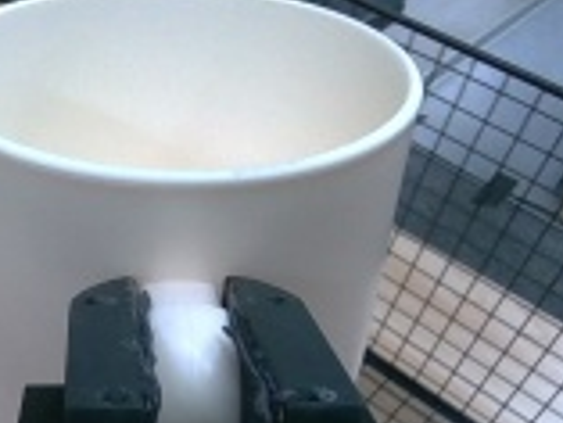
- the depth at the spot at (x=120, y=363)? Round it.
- 3 inches
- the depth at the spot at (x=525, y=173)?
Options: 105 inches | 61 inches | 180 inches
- 61 inches
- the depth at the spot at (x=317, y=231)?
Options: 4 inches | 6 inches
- 4 inches
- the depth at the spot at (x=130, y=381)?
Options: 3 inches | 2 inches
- 3 inches
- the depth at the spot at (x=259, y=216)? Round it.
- 4 inches
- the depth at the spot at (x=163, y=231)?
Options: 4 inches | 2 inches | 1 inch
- 4 inches
